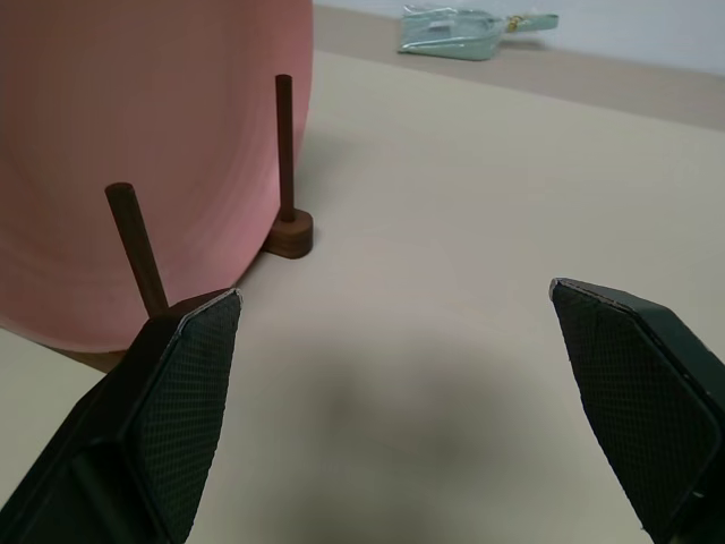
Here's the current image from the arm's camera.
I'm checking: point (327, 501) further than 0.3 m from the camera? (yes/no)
No.
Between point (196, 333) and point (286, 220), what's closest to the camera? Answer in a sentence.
The closer one is point (196, 333).
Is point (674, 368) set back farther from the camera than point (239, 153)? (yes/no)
No.
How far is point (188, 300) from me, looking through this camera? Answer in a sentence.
I'd say 0.083 m.
